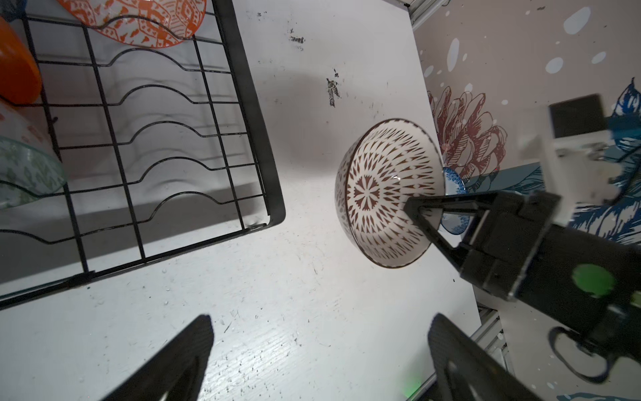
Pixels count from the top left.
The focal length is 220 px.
1. Give the depth of the point at (x=371, y=252) relative to the camera.
22.0 cm.
2. Can you tell me whether the point at (x=500, y=61) or the point at (x=351, y=326) is closer to the camera?
The point at (x=351, y=326).
3. Please report the distance between the lens and the point at (x=466, y=386).
7.7 cm.
4. In this picture, how far from the camera is the point at (x=356, y=102)?
40.6 cm.
